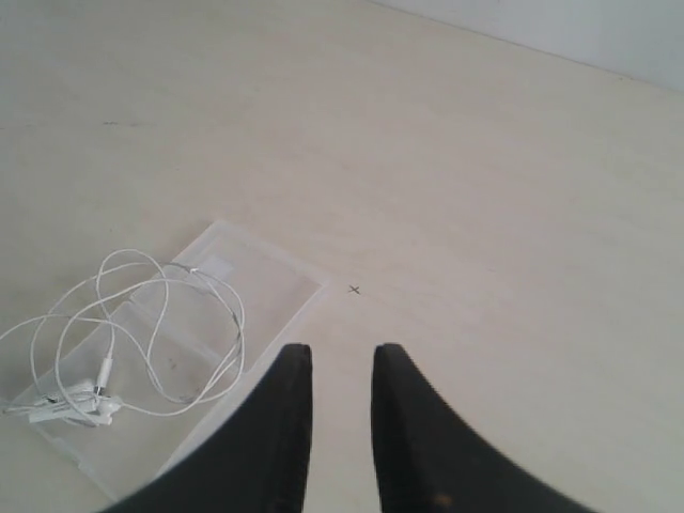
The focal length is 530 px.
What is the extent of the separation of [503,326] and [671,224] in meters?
0.18

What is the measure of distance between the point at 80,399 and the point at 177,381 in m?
0.06

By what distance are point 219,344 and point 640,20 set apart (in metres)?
0.51

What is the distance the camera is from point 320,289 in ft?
1.30

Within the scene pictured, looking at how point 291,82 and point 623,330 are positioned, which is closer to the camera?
point 623,330

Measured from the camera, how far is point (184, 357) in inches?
14.10

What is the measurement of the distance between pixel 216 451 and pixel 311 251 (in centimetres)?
34.2

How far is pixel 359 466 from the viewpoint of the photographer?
0.32 m

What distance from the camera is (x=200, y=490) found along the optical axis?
0.211ft

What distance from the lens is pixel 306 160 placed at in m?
0.48

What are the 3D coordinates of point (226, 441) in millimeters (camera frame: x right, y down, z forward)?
(-17, 30, 77)

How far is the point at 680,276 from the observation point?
417 millimetres

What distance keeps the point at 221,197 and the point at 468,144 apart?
0.774 ft

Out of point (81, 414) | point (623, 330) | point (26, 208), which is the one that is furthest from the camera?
point (26, 208)

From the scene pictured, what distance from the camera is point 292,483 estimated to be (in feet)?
0.28

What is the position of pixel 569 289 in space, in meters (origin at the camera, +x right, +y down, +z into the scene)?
(0.176, 0.041, 0.408)

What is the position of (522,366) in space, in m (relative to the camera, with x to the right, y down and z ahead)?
(0.127, 0.091, 0.370)

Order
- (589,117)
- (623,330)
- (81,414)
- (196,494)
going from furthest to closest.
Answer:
(589,117), (623,330), (81,414), (196,494)

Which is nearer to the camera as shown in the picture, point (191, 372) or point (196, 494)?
point (196, 494)

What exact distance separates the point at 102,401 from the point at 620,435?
0.33 m

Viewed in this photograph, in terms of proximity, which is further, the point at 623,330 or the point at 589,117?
the point at 589,117

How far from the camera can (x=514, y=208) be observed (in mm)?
454

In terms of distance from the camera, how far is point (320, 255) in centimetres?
41.5
